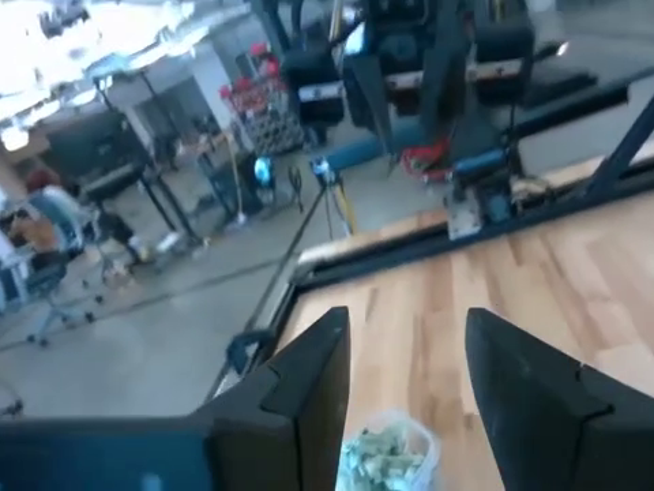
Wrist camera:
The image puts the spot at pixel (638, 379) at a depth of 13.6 in.
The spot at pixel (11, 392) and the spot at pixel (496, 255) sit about 149.6 in from each other.
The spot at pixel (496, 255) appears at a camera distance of 23.2 in.
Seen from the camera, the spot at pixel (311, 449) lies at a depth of 2.6 in.
